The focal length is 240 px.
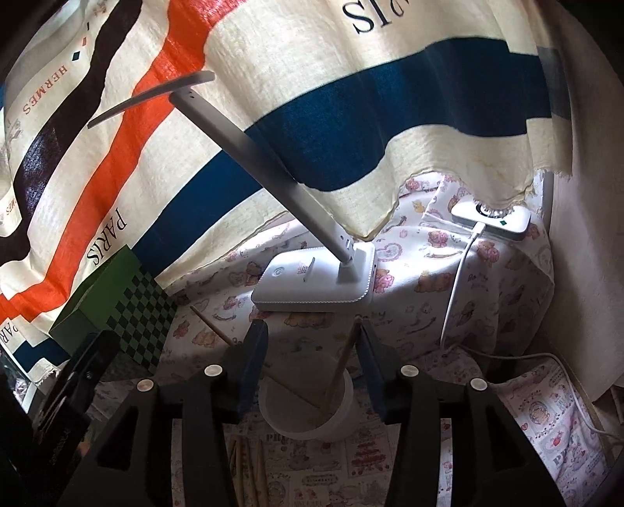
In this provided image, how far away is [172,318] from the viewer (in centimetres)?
31.8

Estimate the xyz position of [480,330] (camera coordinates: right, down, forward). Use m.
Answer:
(0.231, 0.092, 0.260)

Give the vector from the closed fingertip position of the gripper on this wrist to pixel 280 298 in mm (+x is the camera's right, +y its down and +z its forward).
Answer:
(-33, -1, 108)

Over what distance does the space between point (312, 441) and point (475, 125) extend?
0.359m

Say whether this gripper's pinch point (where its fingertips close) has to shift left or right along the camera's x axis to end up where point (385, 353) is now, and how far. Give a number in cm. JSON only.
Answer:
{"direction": "right", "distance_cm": 2.8}

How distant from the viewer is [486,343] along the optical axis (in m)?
0.264

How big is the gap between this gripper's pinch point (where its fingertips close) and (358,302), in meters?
0.084

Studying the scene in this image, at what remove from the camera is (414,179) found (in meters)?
0.294

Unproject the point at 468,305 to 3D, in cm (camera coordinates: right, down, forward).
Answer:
(19.2, 5.2, 24.6)

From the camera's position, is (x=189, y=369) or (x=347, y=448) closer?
(x=347, y=448)

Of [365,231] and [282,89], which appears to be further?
[365,231]

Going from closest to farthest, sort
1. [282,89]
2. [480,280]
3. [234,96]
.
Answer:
[282,89], [234,96], [480,280]

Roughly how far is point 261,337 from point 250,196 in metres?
0.201

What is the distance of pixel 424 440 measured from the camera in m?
0.046

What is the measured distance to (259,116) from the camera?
139 mm

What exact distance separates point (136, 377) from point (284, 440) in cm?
22.1

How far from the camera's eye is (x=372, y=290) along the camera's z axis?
21.4 centimetres

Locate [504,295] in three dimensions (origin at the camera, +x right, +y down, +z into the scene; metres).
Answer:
(0.258, 0.043, 0.242)

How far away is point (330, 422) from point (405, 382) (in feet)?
0.486

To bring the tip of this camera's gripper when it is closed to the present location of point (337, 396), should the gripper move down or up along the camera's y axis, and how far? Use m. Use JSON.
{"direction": "down", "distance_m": 0.088}

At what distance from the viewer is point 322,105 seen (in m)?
0.120

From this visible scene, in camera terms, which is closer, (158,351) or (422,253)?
(422,253)

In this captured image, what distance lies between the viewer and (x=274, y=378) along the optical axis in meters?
0.232

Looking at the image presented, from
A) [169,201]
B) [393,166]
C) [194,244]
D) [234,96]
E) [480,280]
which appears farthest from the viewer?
[194,244]

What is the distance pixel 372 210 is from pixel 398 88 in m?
0.113

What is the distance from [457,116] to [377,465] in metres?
0.337

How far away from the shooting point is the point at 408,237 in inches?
10.25
